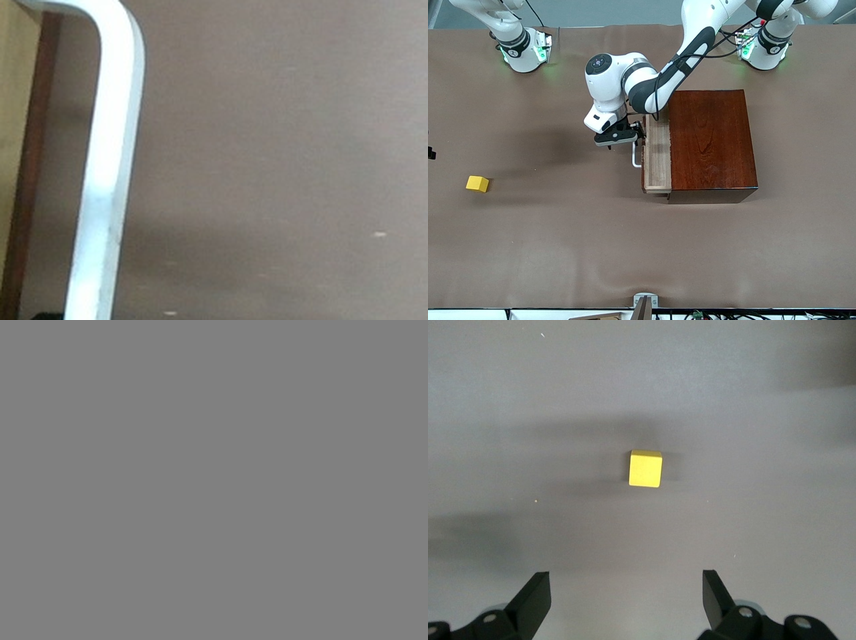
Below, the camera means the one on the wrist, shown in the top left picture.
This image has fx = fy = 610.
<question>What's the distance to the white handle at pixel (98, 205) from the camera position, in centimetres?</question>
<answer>Approx. 14.0 centimetres</answer>
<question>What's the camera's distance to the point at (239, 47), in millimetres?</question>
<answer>Approx. 289 millimetres</answer>
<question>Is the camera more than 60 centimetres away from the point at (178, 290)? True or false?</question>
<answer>False</answer>
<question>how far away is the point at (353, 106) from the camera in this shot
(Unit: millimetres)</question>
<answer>Approx. 278 millimetres</answer>
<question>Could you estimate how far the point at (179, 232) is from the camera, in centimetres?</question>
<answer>Approx. 29.3 centimetres</answer>
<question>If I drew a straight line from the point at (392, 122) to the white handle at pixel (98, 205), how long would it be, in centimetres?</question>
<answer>Approx. 17.4 centimetres</answer>
